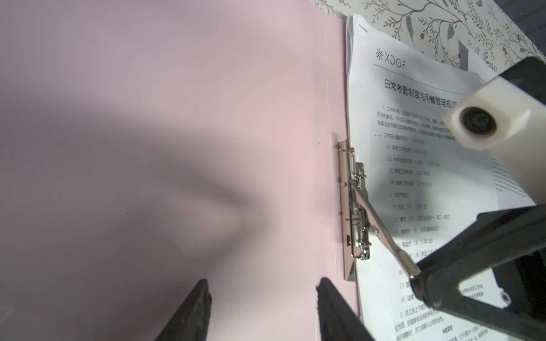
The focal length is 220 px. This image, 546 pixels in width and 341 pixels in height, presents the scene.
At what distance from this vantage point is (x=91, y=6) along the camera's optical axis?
103mm

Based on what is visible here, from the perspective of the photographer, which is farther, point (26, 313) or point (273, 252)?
point (273, 252)

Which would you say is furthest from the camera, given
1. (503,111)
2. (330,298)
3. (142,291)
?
(503,111)

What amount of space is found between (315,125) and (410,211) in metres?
0.12

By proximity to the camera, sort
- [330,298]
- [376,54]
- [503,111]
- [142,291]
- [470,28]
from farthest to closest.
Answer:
[470,28], [376,54], [503,111], [142,291], [330,298]

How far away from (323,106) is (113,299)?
166mm

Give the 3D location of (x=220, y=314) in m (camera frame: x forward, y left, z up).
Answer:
(0.118, 0.029, -0.073)

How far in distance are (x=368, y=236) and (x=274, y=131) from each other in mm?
100

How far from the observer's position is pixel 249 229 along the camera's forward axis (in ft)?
0.43

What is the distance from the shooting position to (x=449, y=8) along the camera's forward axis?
1.004 feet

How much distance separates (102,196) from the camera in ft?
0.32

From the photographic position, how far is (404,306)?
0.18m

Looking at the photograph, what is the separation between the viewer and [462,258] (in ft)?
0.38

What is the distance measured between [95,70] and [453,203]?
31.1 centimetres

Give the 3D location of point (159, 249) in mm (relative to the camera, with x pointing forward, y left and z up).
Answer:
(108, 57, -37)

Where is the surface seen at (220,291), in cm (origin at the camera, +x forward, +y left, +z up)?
(11.9, 2.9, -6.2)

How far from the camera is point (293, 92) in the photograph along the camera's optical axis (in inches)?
6.15

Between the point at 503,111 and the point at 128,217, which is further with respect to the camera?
the point at 503,111

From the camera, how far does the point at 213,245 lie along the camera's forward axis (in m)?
0.12

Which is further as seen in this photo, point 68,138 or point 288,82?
point 288,82

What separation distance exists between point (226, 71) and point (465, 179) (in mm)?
277

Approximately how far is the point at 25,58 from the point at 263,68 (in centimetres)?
11.7

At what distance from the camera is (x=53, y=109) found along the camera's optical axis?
0.09 metres
